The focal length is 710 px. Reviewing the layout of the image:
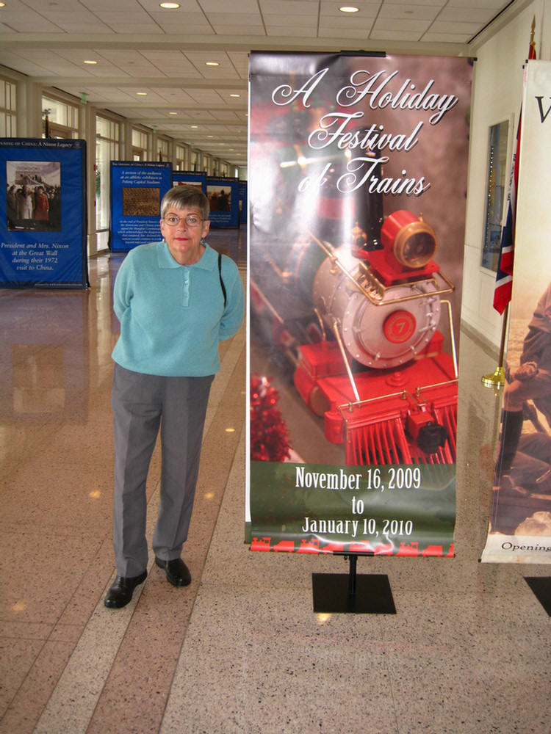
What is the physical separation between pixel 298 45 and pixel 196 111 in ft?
31.6

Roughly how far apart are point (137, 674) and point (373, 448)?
42.5 inches

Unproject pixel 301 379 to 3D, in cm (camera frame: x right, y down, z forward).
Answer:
(9, 4, 244)

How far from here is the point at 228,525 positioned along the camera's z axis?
344 cm

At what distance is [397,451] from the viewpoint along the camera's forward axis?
8.14ft

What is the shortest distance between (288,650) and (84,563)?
3.43 ft

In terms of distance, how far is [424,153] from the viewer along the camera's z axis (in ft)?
7.53

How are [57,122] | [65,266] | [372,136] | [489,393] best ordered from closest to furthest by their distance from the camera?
[372,136], [489,393], [65,266], [57,122]

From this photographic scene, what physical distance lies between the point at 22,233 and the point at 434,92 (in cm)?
1022

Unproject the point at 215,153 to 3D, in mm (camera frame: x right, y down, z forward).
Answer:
(-3159, -11259, 37344)

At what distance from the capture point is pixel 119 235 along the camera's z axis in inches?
683

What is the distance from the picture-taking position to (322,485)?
2523mm

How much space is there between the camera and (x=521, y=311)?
2.52 metres

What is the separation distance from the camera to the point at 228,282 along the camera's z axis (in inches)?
104

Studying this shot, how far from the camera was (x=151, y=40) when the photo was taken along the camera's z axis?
1027cm

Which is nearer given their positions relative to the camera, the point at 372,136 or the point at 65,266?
the point at 372,136

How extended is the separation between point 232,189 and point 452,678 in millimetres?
29207

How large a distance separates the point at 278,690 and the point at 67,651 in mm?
742

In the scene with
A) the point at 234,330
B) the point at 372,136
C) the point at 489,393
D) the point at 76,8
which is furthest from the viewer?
the point at 76,8

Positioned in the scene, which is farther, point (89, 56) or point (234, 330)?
point (89, 56)

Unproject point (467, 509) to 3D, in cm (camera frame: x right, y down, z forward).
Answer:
(99, 74, 366)

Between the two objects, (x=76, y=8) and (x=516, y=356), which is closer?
(x=516, y=356)

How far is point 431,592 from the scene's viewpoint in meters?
2.85
